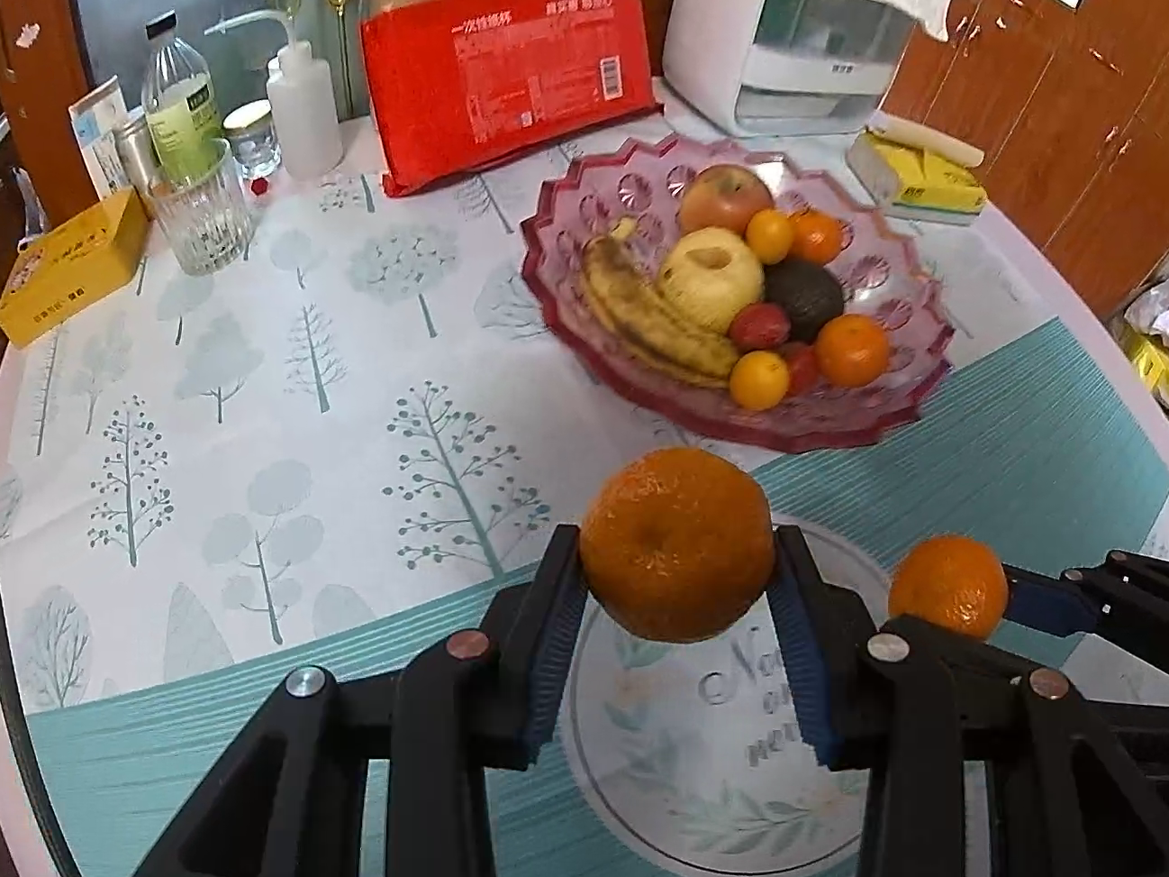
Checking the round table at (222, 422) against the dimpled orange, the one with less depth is the dimpled orange.
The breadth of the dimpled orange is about 39 mm.
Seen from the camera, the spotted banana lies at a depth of 304 mm.
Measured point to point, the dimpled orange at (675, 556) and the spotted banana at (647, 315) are 220 mm apart.
